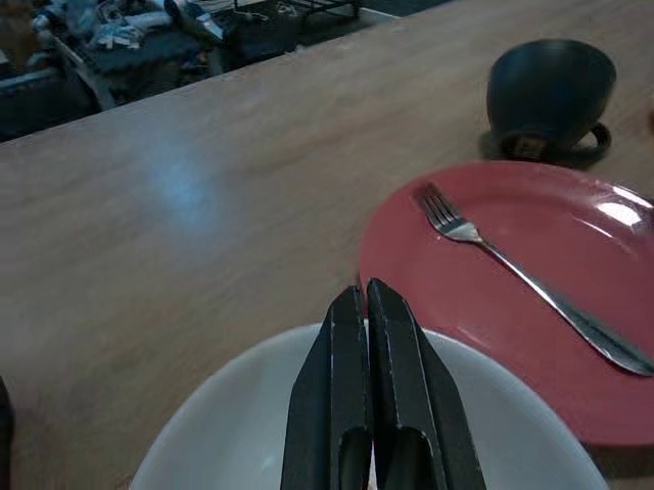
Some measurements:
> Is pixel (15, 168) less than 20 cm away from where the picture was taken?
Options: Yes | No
No
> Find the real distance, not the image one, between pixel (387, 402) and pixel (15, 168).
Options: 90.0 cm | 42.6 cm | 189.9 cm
42.6 cm
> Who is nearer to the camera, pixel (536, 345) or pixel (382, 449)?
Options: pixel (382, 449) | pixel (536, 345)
pixel (382, 449)
